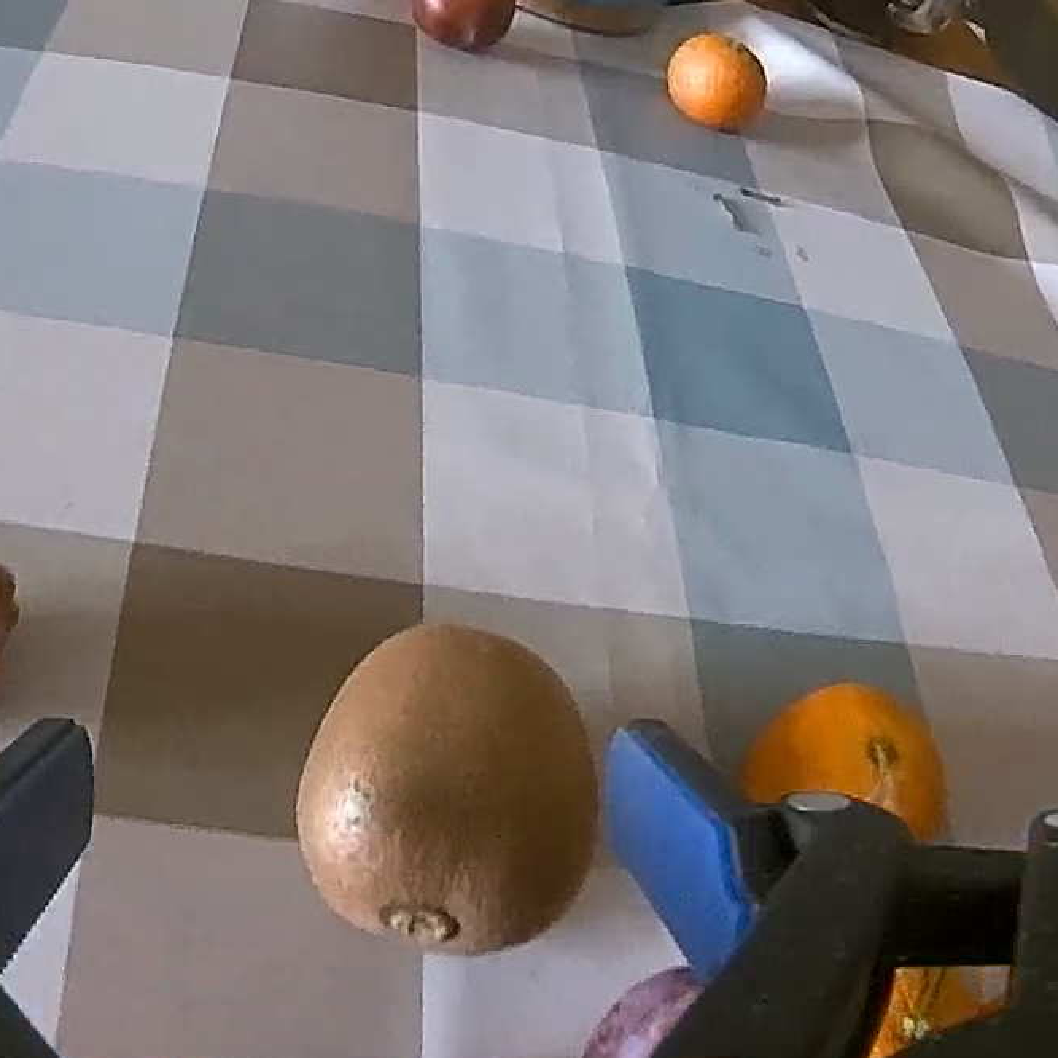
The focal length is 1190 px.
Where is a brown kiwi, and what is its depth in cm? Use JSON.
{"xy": [449, 789], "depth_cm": 17.8}
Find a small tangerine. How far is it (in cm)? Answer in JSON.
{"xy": [716, 81], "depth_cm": 40.2}
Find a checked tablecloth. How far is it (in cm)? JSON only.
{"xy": [64, 256], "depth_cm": 30.0}
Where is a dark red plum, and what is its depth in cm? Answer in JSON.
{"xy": [465, 2], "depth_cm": 39.4}
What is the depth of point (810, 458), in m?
0.31
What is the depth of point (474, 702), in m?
0.19
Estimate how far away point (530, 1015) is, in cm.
19.7
